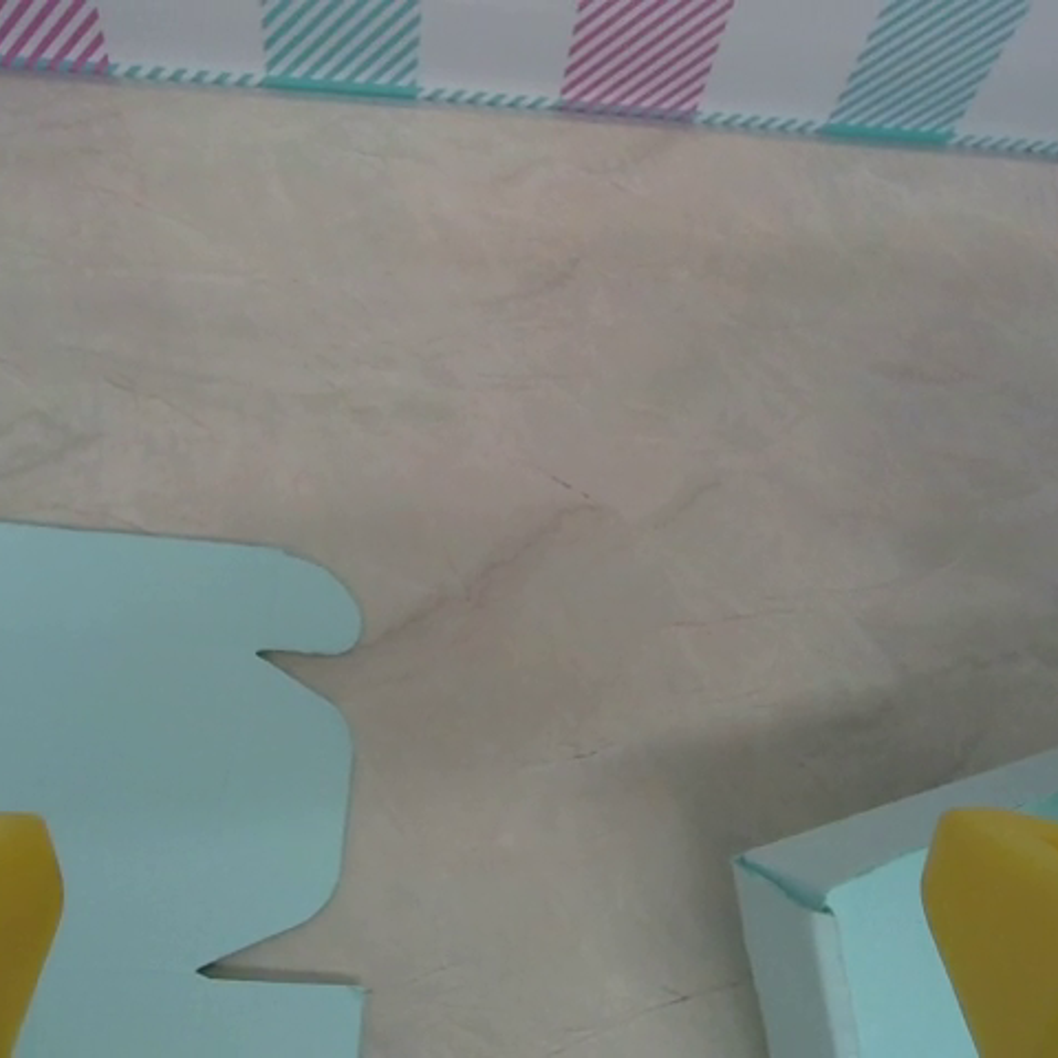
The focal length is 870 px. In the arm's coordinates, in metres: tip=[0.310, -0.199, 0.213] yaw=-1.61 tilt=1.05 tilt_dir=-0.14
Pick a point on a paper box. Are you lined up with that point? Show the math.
Paper box: at (851, 975)
Spot straight below the gripper: (382, 1018)
Offset right in the image ≈ 0.113 m
Offset up in the image ≈ 0.003 m
Image right, in the arm's axes = (cos(yaw), sin(yaw)) = (cos(-1.61), sin(-1.61)) = (-0.039, -0.999)
Image up, in the arm's axes = (-sin(yaw), cos(yaw)) = (0.999, -0.039)
Move = offset right × image right + offset up × image up = 0.113 × (-0.039, -0.999) + 0.003 × (0.999, -0.039) = (-0.001, -0.113) m
Goal = tip + move = (0.310, -0.199) + (-0.001, -0.113) = (0.309, -0.312) m
Length of the move = √((-0.001)² + (-0.113)²) = 0.113 m
Lined up (within 0.02 m)? 0.113 ≥ 0.02, so no
